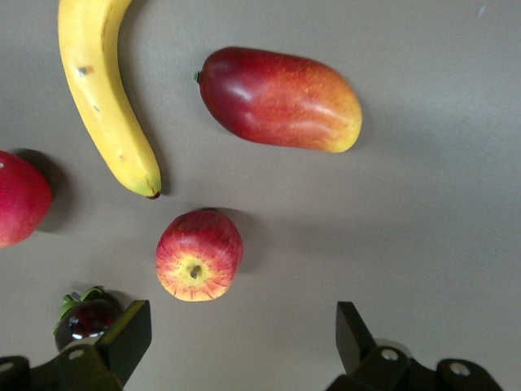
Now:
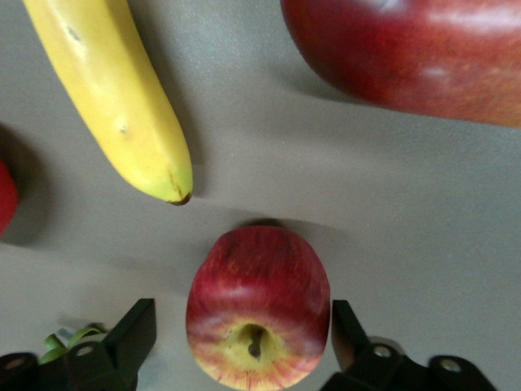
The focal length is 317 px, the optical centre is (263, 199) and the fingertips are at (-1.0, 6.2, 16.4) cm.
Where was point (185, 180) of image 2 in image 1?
[156, 183]
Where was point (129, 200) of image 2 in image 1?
[123, 199]
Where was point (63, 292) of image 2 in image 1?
[76, 264]
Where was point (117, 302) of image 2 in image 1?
[113, 269]
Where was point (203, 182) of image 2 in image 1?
[169, 186]
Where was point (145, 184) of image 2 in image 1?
[132, 186]
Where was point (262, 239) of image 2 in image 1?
[201, 216]
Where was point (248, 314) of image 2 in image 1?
[188, 251]
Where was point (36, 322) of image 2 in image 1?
[56, 288]
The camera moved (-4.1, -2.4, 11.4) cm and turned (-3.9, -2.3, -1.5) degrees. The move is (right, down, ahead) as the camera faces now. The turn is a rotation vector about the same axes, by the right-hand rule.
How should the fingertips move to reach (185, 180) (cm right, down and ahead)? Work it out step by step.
Match in image 1: (156, 183)
Lens distortion: small
With the camera's turn undone = (156, 183) rotated by (3.9, 2.3, 1.5) degrees = (170, 159)
Shift in y = 159 - 180 = -21 px
Pixels from centre = 159 - 199 = -40 px
Depth = (focal length · move down - pixels from centre · move ahead) / shift = (317 · (-2.4) - (-40) · 11.4) / (-21) = (-760.8 - (-456)) / (-21) = -304.8 / (-21) = 14.5 cm
Right of the camera = (x - centre x) · depth / focal length = (185 - 263) · 14.5 / 317 = -3.6 cm
Down from the camera = (y - centre y) · depth / focal length = (180 - 199) · 14.5 / 317 = -0.9 cm
From the fingertips = (right, down, depth) - fingertips = (-3.6, -0.9, 14.5) - (-1.0, 6.2, 16.4) = (-2.6, -7.1, -1.9) cm
Between the fingers? no
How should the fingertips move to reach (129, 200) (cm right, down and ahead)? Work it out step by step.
Match in image 1: (123, 199)
Lens distortion: small
With the camera's turn undone = (123, 199) rotated by (3.9, 2.3, 1.5) degrees = (138, 174)
Shift in y = 174 - 200 = -26 px
Pixels from centre = 174 - 199 = -25 px
Depth = (focal length · move down - pixels from centre · move ahead) / shift = (317 · (-2.4) - (-25) · 11.4) / (-26) = (-760.8 - (-285)) / (-26) = -475.8 / (-26) = 18.3 cm
Right of the camera = (x - centre x) · depth / focal length = (129 - 263) · 18.3 / 317 = -7.7 cm
Down from the camera = (y - centre y) · depth / focal length = (200 - 199) · 18.3 / 317 = 0.1 cm
From the fingertips = (right, down, depth) - fingertips = (-7.7, 0.1, 18.3) - (-1.0, 6.2, 16.4) = (-6.7, -6.1, 1.9) cm
Between the fingers? no
